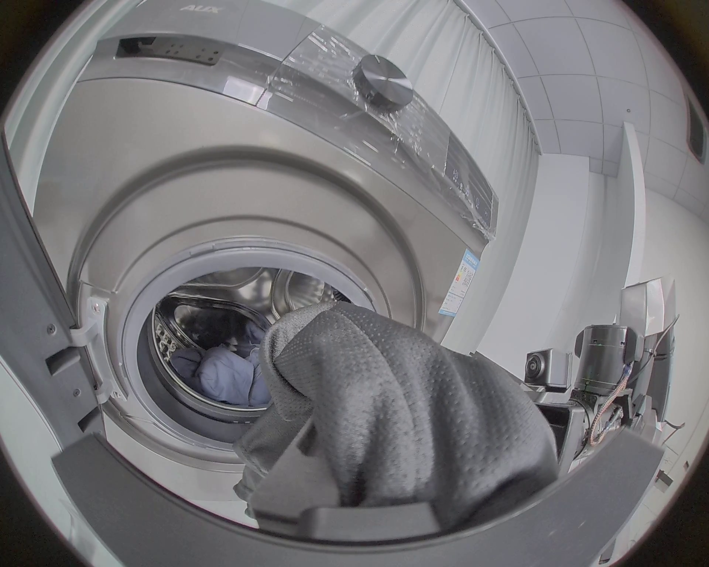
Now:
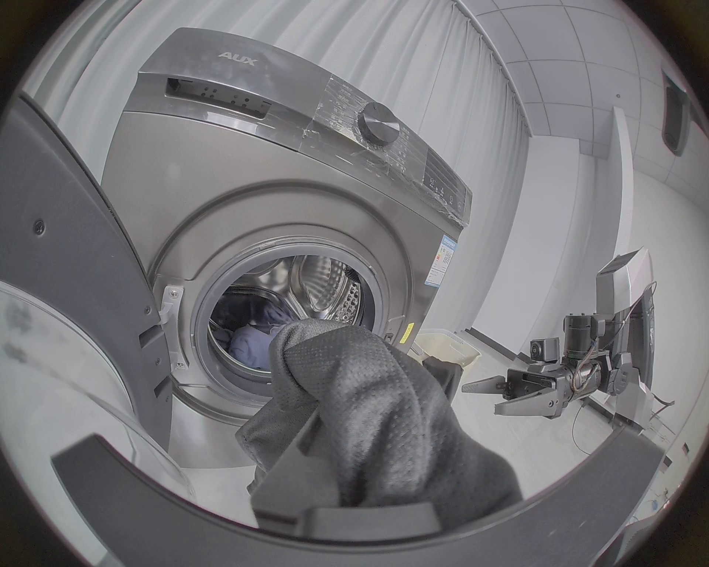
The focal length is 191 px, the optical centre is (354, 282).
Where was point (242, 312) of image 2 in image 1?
[220, 327]
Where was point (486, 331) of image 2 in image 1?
[490, 356]
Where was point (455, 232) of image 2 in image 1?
[478, 246]
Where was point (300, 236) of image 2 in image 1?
[256, 237]
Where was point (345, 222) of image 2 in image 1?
[329, 220]
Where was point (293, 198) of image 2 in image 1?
[247, 178]
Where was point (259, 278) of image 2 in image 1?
[239, 292]
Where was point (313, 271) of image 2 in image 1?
[303, 287]
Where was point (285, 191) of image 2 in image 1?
[235, 166]
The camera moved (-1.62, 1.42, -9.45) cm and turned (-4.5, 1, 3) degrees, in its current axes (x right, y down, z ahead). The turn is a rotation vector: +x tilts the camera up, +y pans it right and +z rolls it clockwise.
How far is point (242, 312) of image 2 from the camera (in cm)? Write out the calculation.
Same point in image 1: (220, 327)
Lens distortion: too large to triangulate
Estimated depth ≈ 56.1 cm
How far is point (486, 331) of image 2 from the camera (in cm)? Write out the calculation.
Same point in image 1: (490, 356)
Lens distortion: too large to triangulate
Estimated depth ≈ 205.5 cm
